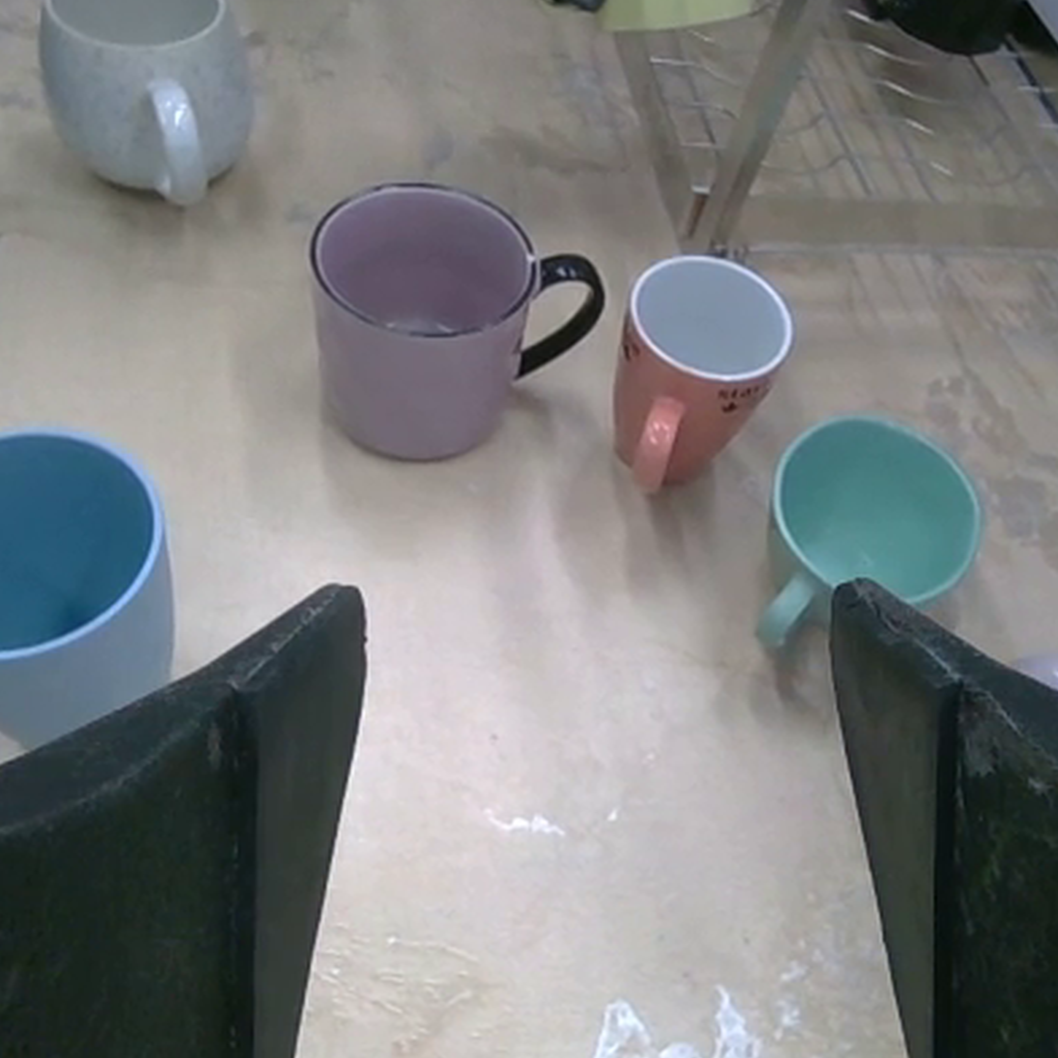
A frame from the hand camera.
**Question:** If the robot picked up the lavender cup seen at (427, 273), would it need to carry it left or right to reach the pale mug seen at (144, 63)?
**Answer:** left

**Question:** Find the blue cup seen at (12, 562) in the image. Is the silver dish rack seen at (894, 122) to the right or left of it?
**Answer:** right

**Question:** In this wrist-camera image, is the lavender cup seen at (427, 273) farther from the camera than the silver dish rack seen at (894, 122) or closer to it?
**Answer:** closer

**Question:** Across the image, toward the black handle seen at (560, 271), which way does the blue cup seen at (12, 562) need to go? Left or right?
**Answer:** right

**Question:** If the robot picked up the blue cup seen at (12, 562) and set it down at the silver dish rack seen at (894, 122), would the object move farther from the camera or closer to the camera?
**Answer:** farther

